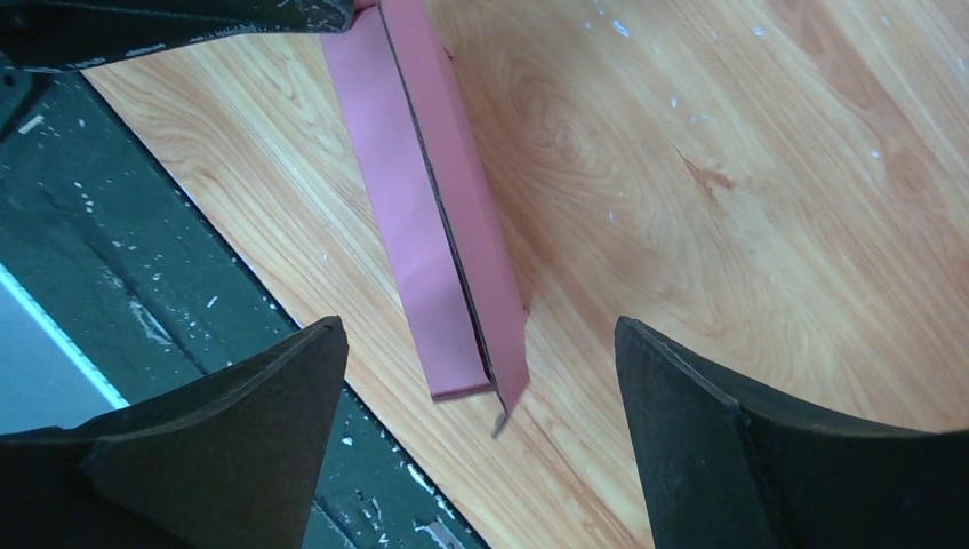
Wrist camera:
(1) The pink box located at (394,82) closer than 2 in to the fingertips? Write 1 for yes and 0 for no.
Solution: 0
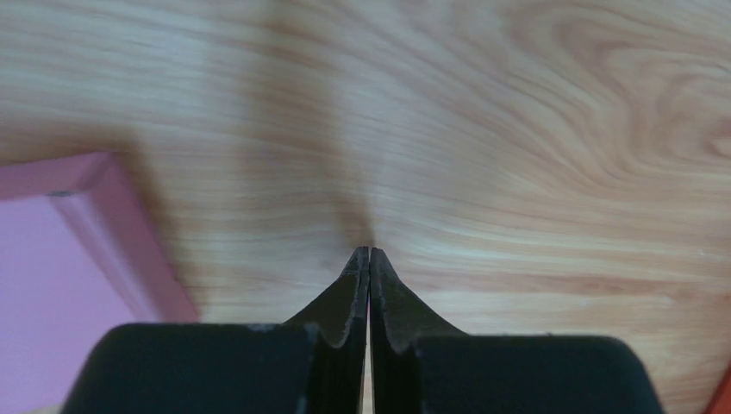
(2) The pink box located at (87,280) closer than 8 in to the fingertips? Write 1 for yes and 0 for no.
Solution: 1
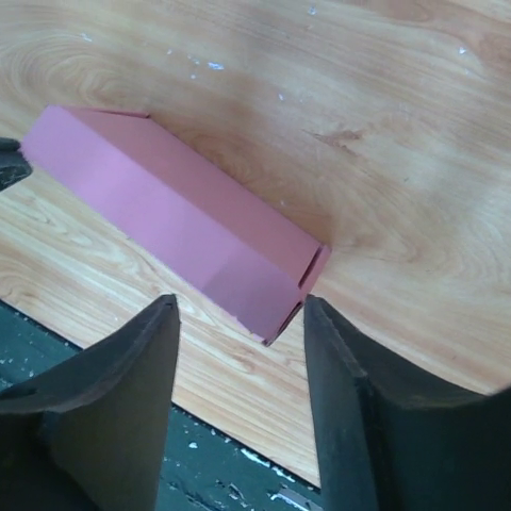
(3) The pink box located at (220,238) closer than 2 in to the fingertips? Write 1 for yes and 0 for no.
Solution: 1
